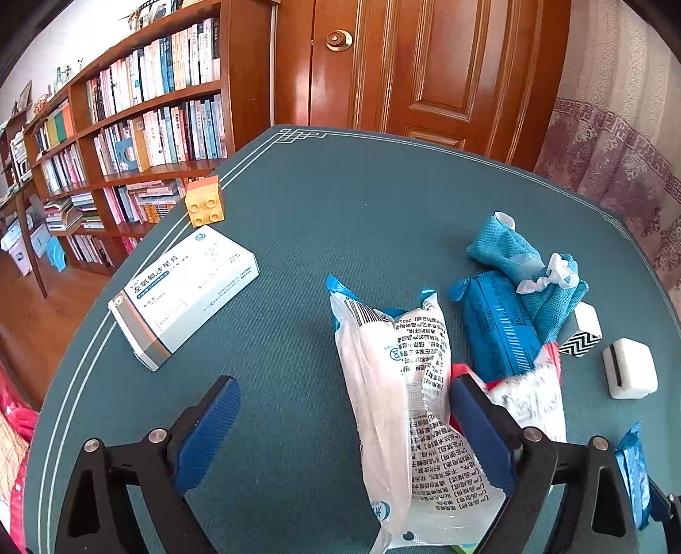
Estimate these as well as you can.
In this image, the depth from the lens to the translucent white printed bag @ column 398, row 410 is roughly 8.9 centimeters.
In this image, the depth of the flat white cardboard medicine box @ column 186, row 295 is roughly 14.9 centimeters.
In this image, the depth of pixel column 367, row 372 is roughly 10.1 centimeters.
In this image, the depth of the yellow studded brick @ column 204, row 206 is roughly 21.7 centimeters.
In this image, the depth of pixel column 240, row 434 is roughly 11.5 centimeters.
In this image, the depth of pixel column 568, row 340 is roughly 14.0 centimeters.
